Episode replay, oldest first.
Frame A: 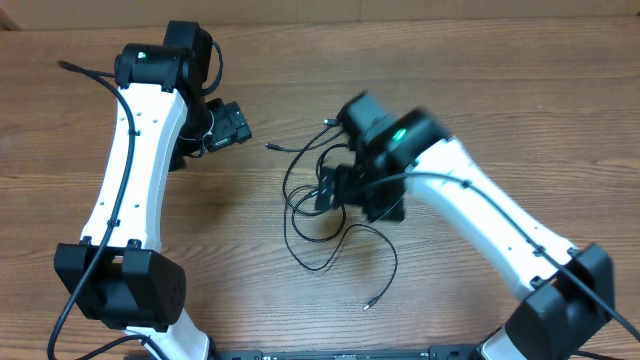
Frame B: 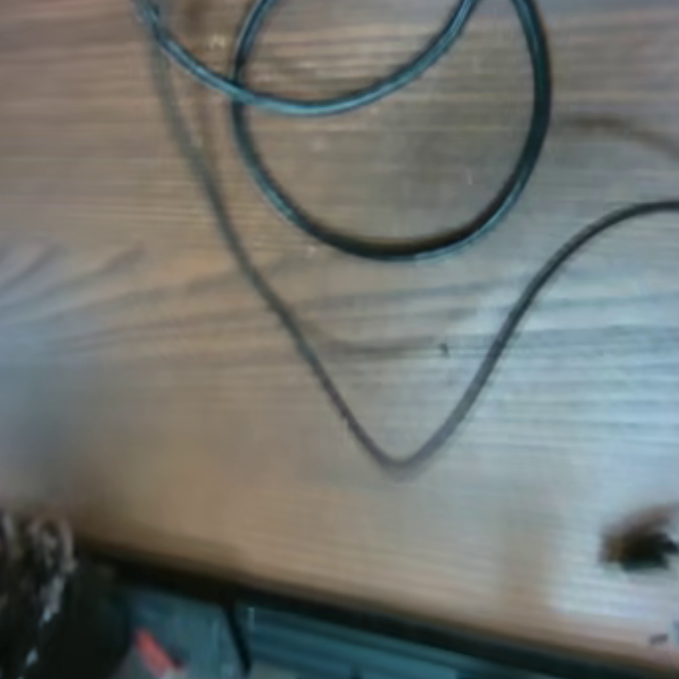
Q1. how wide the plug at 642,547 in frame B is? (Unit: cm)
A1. Maybe 2.8 cm.

